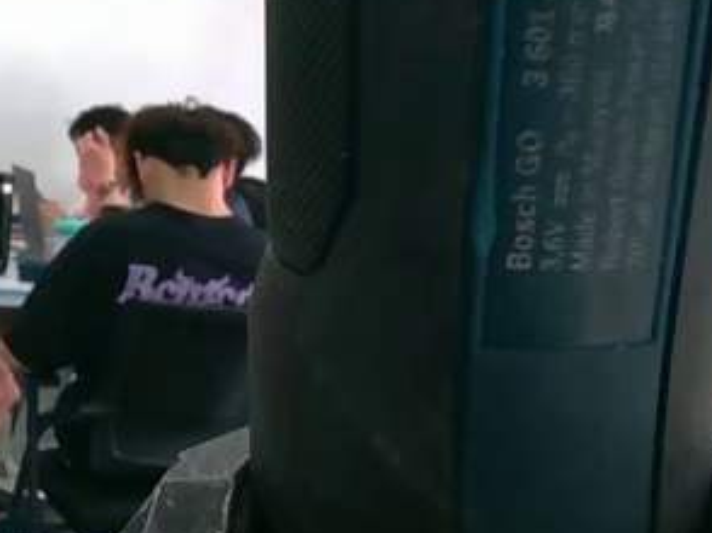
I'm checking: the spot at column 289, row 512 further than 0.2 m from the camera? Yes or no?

no

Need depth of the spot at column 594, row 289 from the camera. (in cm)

6.2 cm from the camera.

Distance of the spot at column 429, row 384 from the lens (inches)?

I'd estimate 2.5 in.

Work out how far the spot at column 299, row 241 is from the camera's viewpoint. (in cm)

Maybe 6.8 cm.

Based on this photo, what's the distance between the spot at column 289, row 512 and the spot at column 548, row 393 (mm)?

Just about 24 mm.

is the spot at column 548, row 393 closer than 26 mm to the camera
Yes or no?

no

